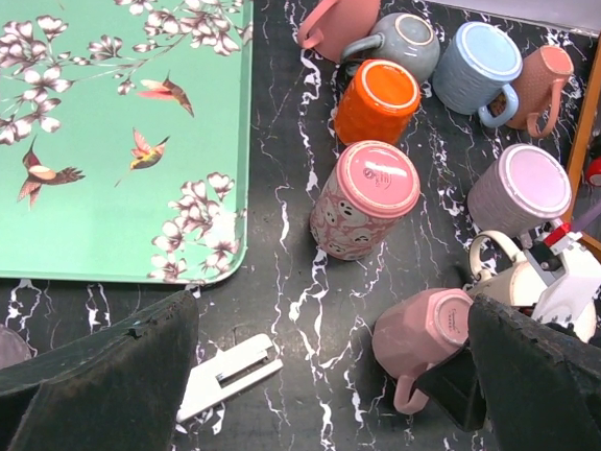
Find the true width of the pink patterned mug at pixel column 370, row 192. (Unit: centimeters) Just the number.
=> 7.9
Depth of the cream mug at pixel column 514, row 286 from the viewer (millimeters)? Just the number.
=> 437
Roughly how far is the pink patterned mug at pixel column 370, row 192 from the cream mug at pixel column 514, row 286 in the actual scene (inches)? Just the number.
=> 6.6
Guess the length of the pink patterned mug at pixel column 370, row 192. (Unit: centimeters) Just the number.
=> 13.5
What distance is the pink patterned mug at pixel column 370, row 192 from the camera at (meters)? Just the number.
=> 0.422
